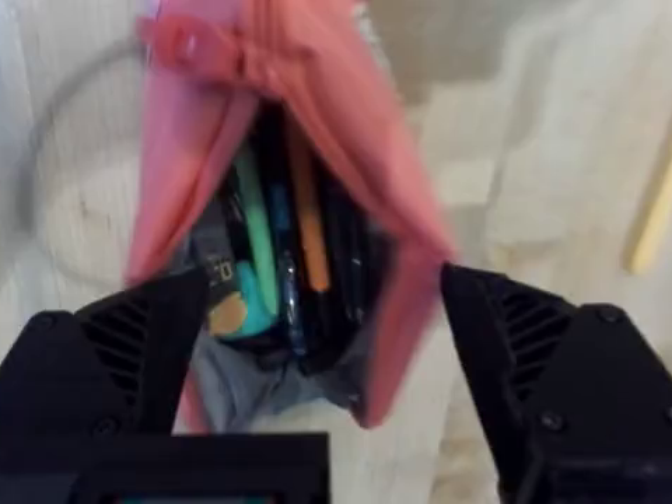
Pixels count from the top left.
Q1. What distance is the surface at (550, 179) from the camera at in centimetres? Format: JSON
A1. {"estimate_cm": 27.4}

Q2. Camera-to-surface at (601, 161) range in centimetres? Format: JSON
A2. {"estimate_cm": 27.3}

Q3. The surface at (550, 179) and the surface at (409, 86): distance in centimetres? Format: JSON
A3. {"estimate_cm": 9.4}

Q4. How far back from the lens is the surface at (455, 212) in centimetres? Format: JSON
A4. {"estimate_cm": 27.7}

